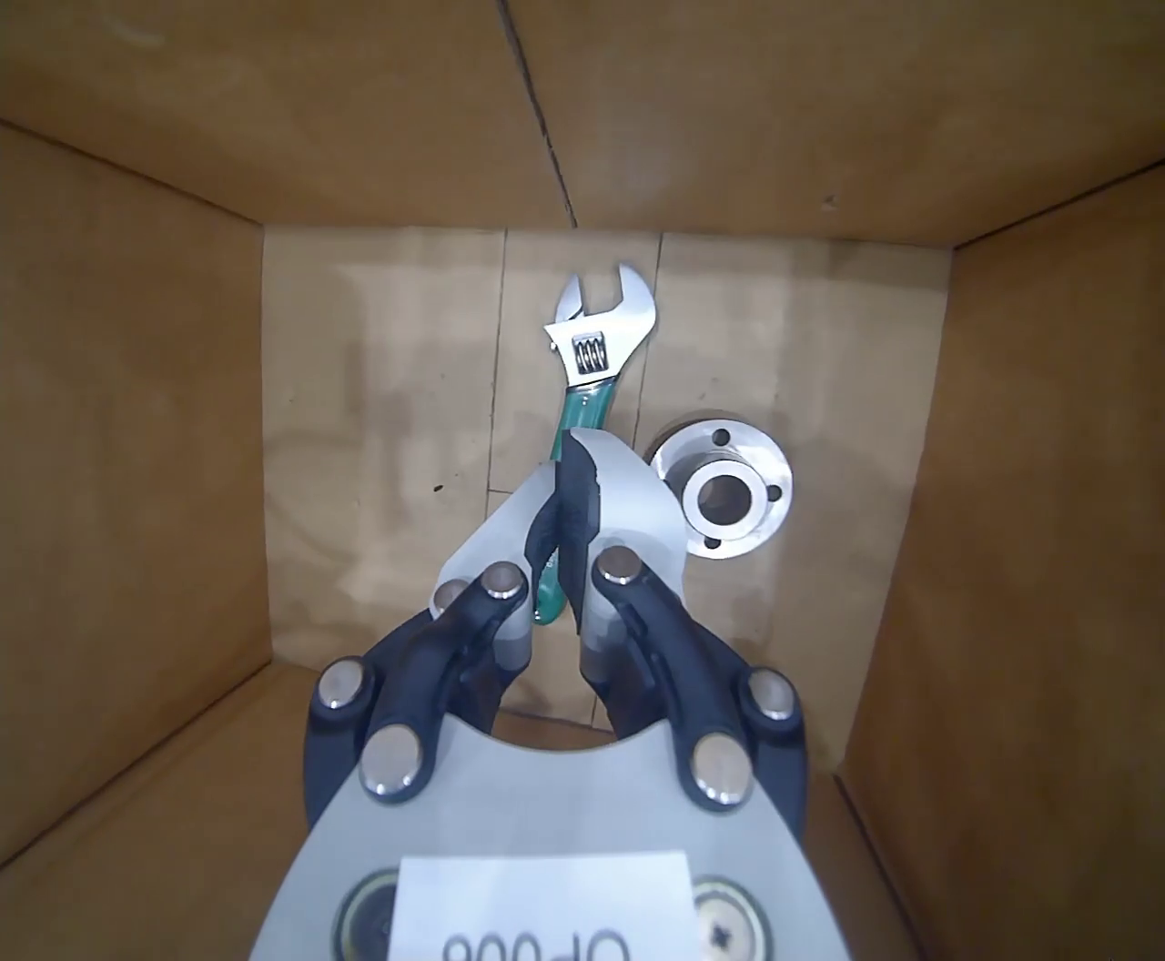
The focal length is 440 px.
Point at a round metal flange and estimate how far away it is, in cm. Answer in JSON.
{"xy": [730, 475], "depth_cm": 16.6}
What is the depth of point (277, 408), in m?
0.20
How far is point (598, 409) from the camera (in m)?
0.18
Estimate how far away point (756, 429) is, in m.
0.17
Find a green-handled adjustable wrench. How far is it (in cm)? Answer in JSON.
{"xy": [596, 345], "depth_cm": 17.8}
